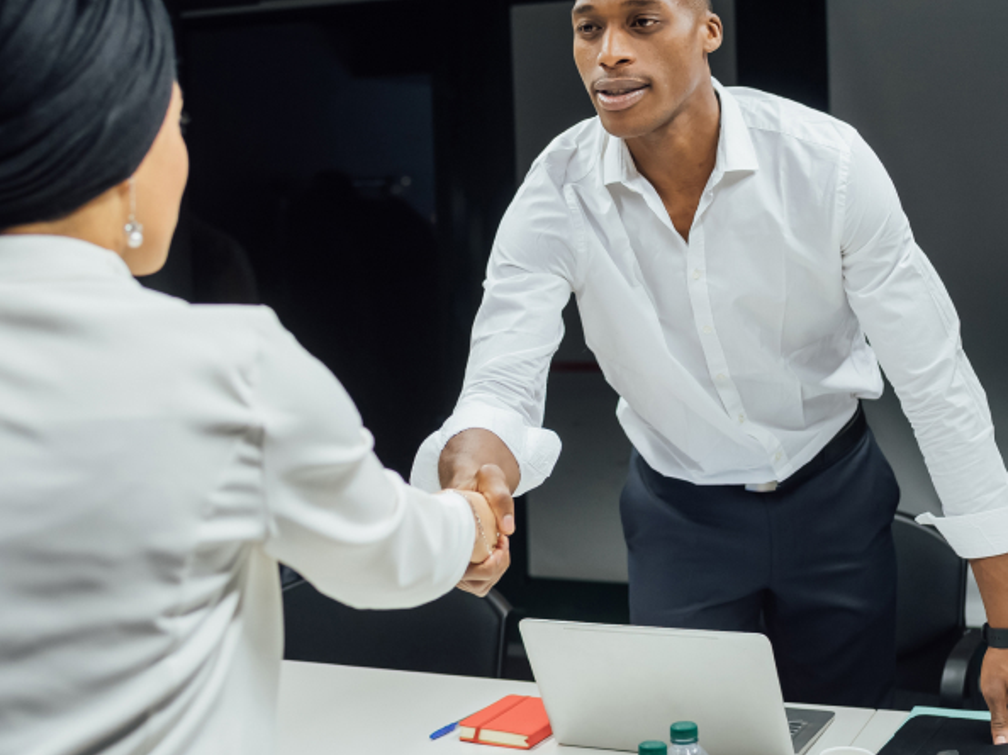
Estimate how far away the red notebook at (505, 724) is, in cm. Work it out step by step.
Edge pixels: (459, 722), (552, 731)
Physical span: about 13.7 cm
Span in pixels = sqrt((552 - 459)^2 + (731 - 722)^2) = 93 px
Focal length: about 1340 px
Depth = focal length * physical span / span in pixels = 1340 * 13.7 / 93 = 197.4 cm
